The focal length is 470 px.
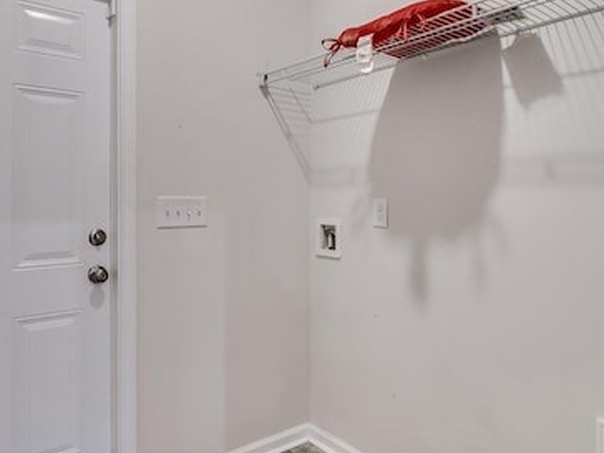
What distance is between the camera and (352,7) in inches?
77.3

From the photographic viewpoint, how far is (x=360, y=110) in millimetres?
1943

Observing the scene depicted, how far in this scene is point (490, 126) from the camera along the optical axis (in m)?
1.50

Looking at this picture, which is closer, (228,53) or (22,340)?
(22,340)

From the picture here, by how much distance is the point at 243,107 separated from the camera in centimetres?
198

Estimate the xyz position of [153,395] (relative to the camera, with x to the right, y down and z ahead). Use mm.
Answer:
(-551, 621, 1829)

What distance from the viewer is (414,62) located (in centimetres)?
170

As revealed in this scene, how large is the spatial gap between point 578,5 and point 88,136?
161cm

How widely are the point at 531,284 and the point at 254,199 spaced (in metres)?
1.12

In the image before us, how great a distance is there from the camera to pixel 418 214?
174cm

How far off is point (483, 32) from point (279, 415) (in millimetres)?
1768

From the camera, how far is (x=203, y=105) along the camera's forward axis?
1.86 meters

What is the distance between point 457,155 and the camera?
5.26 feet

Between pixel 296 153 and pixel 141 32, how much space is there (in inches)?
32.3

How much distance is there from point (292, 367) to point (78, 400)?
2.95ft

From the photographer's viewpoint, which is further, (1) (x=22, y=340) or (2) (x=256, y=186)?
(2) (x=256, y=186)

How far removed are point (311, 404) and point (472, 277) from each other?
110 cm

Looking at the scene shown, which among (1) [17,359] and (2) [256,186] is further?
(2) [256,186]

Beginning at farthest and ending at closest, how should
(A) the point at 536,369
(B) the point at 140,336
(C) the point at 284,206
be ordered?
(C) the point at 284,206 → (B) the point at 140,336 → (A) the point at 536,369

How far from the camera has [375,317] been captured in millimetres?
1949

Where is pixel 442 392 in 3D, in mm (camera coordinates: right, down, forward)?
(495, 577, 1721)

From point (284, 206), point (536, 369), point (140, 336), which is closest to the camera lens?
point (536, 369)

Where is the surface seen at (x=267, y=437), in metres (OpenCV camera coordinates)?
(-0.15, 0.91, 2.17)
